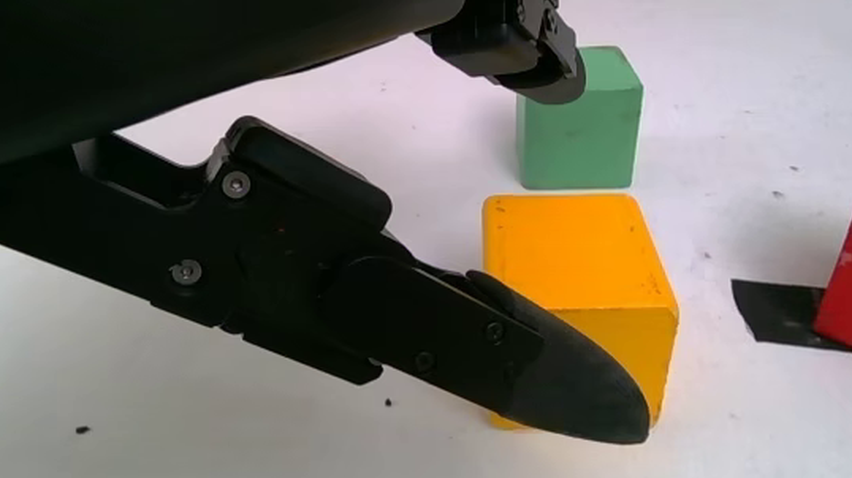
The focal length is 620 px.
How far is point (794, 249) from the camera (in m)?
0.220
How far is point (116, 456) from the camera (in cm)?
17.2
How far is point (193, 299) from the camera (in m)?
0.081
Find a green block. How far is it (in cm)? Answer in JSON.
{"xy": [575, 146], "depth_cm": 25.1}
